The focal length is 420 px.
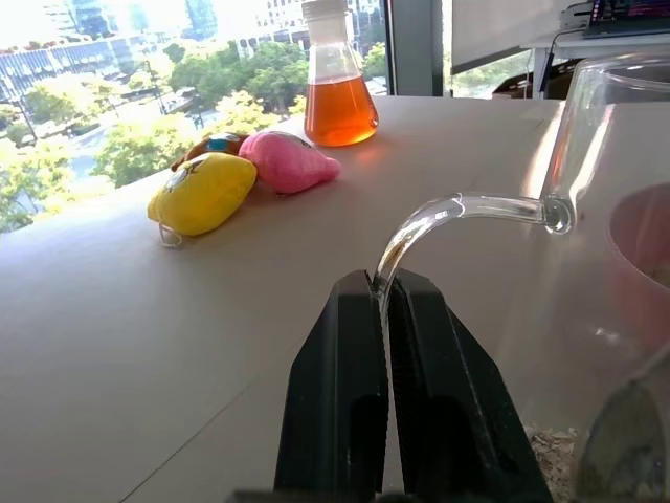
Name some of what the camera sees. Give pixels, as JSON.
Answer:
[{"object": "little oatmeal", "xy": [552, 450]}]

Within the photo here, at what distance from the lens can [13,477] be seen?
202mm

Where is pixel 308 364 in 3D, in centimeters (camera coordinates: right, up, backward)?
(-0.5, -1.9, -6.8)

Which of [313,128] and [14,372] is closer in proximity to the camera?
[14,372]

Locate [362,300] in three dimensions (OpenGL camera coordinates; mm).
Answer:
(5, -9, -78)

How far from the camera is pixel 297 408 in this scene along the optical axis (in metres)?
0.062

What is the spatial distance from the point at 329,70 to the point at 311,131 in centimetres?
8.3

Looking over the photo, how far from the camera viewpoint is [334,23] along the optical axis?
1.581 feet

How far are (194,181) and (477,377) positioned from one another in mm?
371

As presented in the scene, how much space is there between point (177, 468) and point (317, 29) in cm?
47.5

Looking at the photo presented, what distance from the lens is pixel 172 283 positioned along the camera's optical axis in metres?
0.337

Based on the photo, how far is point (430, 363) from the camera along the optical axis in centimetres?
6.5

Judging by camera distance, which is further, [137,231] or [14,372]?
[137,231]

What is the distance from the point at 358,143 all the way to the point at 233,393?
1.395ft

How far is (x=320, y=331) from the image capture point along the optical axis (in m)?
0.073

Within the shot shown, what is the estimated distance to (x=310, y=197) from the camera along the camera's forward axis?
17.10 inches

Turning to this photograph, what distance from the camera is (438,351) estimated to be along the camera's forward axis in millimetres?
67
